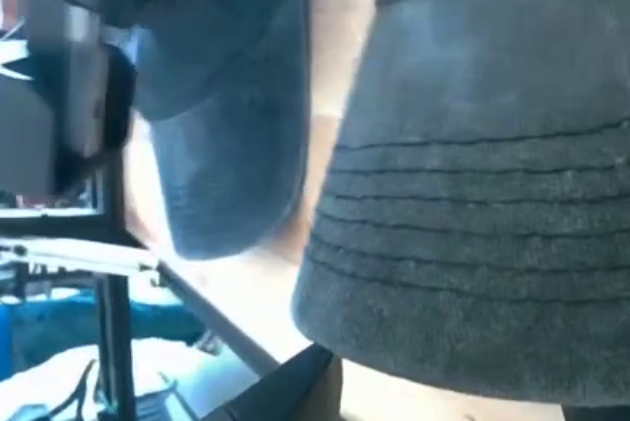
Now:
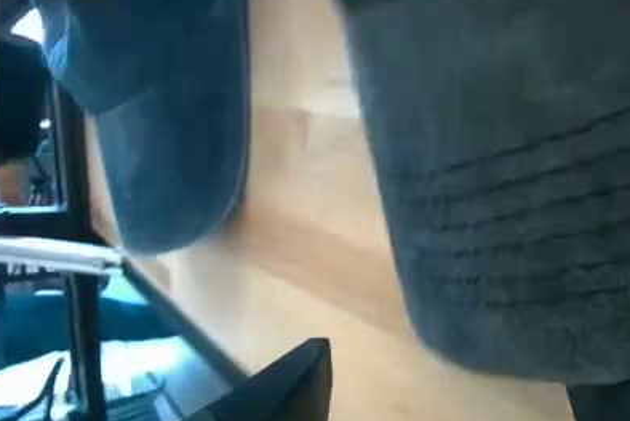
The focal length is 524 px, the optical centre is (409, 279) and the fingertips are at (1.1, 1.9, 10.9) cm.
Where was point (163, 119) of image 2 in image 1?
[224, 126]
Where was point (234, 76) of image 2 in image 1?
[294, 86]
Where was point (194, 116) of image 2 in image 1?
[255, 123]
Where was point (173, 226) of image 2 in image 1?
[229, 232]
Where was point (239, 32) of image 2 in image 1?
[300, 43]
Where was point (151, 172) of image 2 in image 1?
[209, 177]
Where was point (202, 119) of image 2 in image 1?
[262, 126]
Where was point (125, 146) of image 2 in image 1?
[184, 152]
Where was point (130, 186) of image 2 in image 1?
[187, 191]
